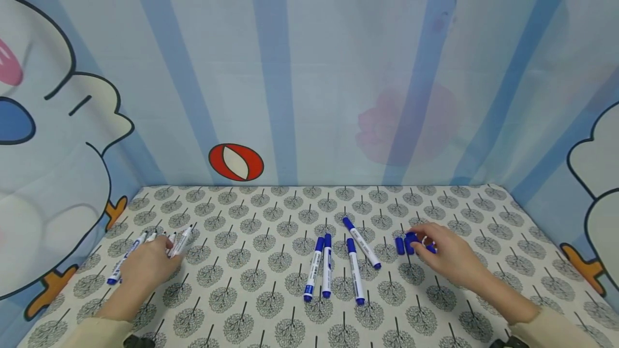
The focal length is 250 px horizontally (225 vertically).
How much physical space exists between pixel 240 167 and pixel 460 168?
58.0 centimetres

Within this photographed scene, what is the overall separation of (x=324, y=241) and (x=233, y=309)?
22.1 centimetres

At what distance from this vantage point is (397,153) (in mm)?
622

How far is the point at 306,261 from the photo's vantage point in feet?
1.70

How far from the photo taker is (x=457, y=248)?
15.05 inches

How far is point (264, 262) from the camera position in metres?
0.51

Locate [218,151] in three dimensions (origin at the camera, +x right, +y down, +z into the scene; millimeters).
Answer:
(-231, -63, 628)

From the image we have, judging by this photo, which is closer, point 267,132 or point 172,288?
point 172,288

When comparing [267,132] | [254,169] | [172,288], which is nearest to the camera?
[172,288]

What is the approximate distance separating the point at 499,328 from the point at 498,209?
0.32m

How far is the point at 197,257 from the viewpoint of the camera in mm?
523

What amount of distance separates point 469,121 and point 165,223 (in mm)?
742

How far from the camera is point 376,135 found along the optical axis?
0.59m

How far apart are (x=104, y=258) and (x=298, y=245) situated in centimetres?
40.1

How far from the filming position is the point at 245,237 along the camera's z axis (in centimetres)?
56.1

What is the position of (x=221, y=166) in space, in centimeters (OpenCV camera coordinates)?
(-23.4, -2.3, 65.9)

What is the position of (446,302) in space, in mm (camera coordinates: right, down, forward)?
(246, 255, 451)

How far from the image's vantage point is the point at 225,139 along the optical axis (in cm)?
60.6

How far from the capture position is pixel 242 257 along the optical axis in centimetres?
52.3

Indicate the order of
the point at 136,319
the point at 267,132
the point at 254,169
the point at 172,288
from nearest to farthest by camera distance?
1. the point at 136,319
2. the point at 172,288
3. the point at 267,132
4. the point at 254,169

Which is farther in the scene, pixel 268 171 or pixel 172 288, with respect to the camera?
pixel 268 171

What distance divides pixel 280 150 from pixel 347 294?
0.37 meters

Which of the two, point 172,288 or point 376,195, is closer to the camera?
point 172,288
